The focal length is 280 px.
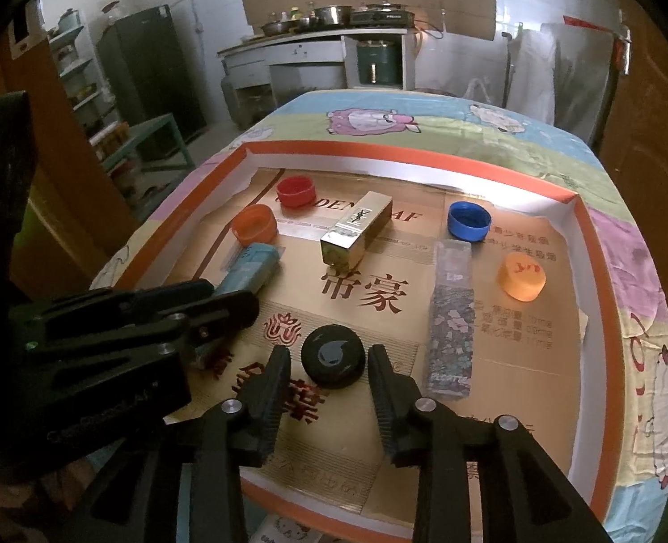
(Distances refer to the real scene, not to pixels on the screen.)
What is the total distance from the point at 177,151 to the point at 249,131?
2230mm

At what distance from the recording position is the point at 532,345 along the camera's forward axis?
0.116 m

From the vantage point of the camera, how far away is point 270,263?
15.9cm

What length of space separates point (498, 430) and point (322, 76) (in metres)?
1.984

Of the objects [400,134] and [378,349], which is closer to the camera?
[378,349]

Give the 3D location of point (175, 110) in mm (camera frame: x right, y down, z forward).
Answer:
(-1443, -1498, 1910)

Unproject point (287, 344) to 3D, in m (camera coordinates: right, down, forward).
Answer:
(-0.024, 0.037, 0.138)

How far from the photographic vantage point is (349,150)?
20.9 cm

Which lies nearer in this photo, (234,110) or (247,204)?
(247,204)

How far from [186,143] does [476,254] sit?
106.36 inches

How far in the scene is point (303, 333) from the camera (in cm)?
14.0

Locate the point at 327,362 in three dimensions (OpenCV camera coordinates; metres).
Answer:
(-0.003, 0.040, 0.117)

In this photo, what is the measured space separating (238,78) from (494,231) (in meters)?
1.961

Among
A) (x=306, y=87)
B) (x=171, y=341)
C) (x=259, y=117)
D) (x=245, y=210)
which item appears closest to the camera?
(x=171, y=341)

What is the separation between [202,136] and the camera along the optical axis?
2158mm

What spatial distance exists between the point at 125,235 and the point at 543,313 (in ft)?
1.186

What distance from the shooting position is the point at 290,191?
0.673ft

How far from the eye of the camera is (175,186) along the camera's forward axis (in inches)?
52.54

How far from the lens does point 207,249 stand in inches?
7.36

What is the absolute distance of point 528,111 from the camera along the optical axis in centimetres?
83.0

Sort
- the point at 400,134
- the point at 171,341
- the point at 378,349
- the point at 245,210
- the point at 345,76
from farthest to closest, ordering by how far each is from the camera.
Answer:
the point at 345,76 → the point at 400,134 → the point at 245,210 → the point at 378,349 → the point at 171,341

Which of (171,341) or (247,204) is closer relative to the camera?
(171,341)

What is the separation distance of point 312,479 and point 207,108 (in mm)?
2987
